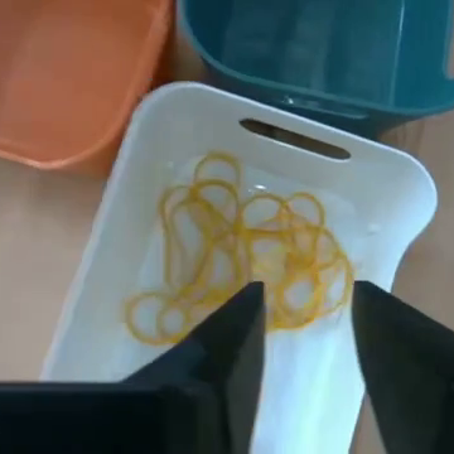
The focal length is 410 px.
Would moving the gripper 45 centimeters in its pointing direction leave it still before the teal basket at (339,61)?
No.

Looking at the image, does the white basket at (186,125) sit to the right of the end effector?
No.

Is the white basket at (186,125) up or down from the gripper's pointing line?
To aim directly at the white basket at (186,125), the end effector must shift, in its own frame, up.

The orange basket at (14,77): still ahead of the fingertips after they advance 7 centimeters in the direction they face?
Yes.

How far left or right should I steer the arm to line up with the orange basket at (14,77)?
Something like 16.8 centimeters to the left.

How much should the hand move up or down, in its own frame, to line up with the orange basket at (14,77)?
The up/down move of the end effector in its own frame that lines it up with the orange basket at (14,77) is 5.9 centimeters up.

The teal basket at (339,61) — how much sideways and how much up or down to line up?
Move the gripper 3.1 centimeters to the right and 6.9 centimeters up.

